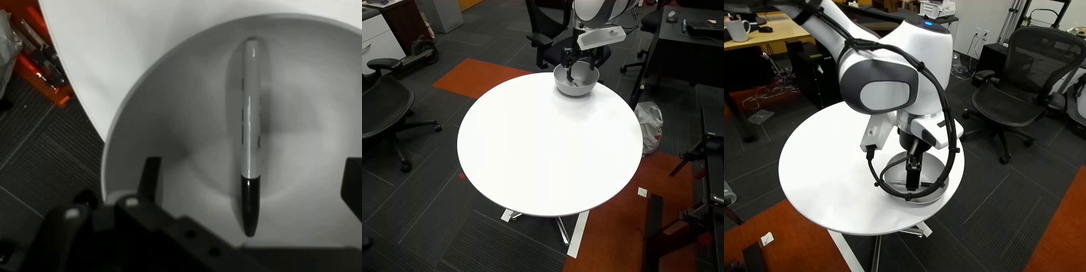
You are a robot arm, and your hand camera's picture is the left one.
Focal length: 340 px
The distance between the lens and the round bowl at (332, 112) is 21.5 cm.
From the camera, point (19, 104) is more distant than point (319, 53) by 81.8 cm.
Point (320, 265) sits 8.8 cm from the camera.
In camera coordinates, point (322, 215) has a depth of 22.9 cm.
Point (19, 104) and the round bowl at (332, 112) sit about 97.8 cm from each other.
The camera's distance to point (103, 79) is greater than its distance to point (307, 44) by 3.3 cm.
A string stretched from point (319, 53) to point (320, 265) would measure 13.1 cm.
